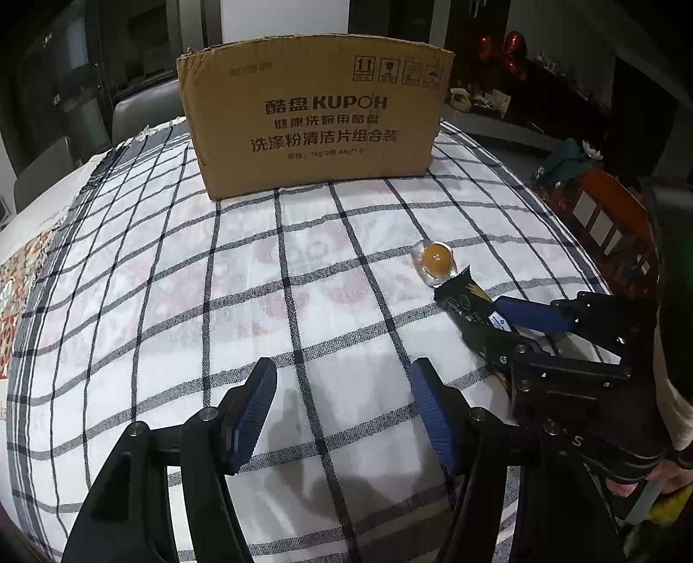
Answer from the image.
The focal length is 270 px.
distance from the point at (531, 307) to the point at (253, 484)?
(a) 0.294 m (b) 0.194 m
b
Which lies at a shorter distance from the camera: the point at (253, 484) or the point at (531, 307)?
(a) the point at (531, 307) (b) the point at (253, 484)
b
So how far away from us is the point at (303, 325) in this picture?
(a) 0.164 m (b) 0.314 m (c) 0.086 m (d) 0.602 m
a
